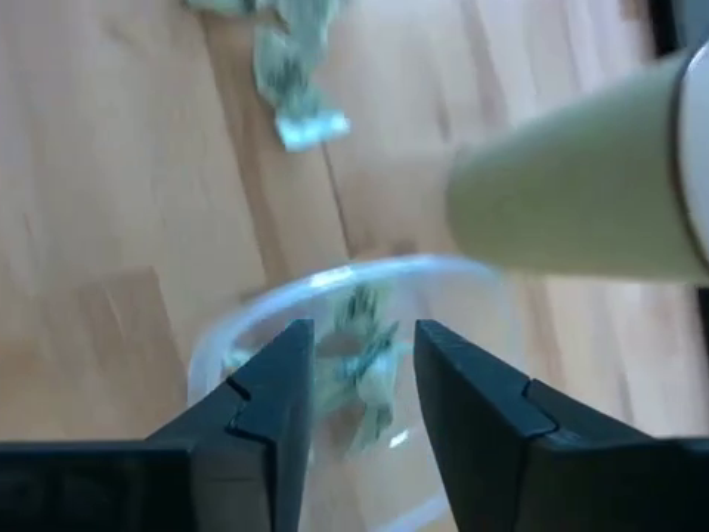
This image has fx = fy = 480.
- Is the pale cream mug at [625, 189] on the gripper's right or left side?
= right
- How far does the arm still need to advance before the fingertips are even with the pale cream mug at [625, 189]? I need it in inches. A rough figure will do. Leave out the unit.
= 3
